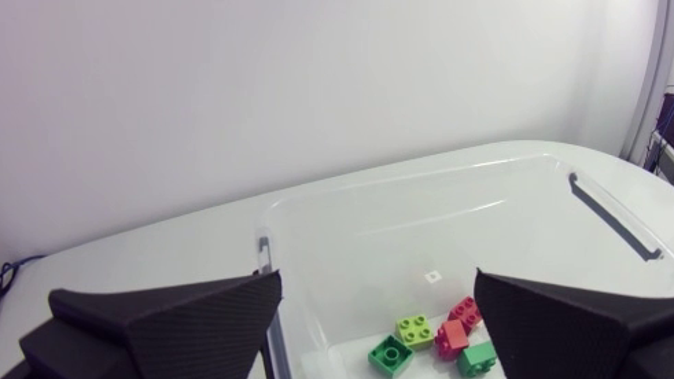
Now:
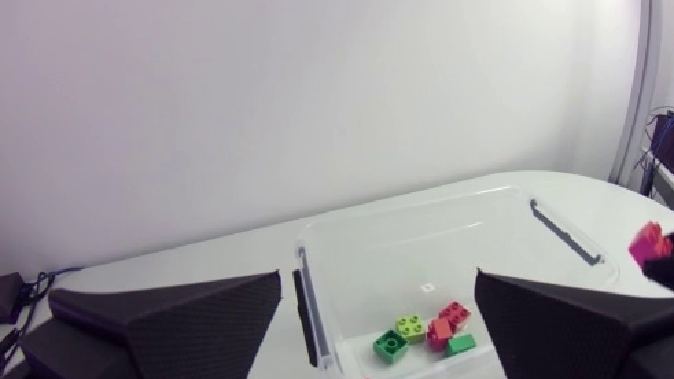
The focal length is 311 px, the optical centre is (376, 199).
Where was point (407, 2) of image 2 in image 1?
out of view
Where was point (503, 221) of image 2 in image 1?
[533, 199]
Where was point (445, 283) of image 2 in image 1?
[455, 272]
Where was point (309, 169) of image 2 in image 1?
[289, 132]
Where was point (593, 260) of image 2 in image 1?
[650, 254]
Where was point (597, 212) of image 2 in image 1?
[613, 191]
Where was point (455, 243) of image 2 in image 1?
[475, 226]
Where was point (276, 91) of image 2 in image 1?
[250, 38]
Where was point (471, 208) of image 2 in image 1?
[499, 180]
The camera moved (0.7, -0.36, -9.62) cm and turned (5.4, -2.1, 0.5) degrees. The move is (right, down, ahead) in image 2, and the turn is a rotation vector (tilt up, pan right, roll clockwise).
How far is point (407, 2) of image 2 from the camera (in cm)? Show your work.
Match in image 1: out of view, so can't triangulate
Estimated depth ≈ 49.8 cm
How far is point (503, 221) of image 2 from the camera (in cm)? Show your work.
Match in image 1: (533, 199)
Lens distortion: too large to triangulate
Estimated depth ≈ 37.6 cm
